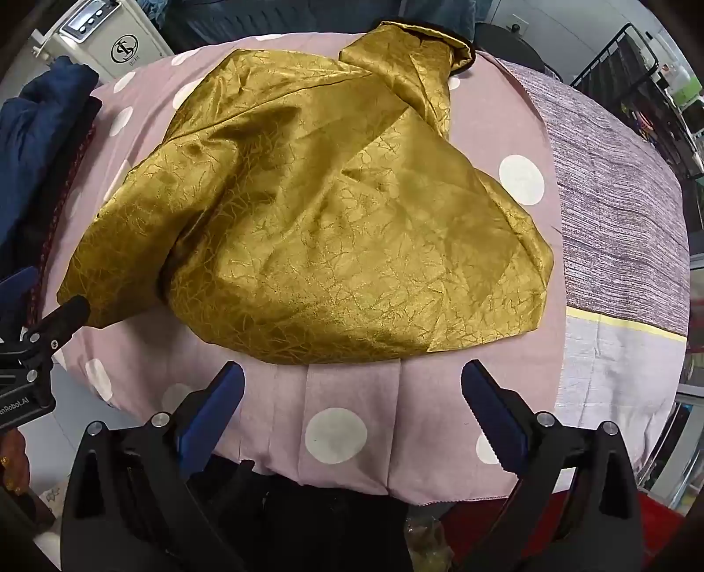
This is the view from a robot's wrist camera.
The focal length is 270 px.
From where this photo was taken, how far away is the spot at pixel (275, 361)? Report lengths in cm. 22.8
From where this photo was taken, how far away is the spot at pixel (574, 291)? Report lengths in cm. 25.5
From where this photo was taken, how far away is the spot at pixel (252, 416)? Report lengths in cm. 26.7
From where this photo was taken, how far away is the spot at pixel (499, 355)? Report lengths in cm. 24.2
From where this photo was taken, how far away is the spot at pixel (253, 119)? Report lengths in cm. 16.9
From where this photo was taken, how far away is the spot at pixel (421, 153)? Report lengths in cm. 20.1
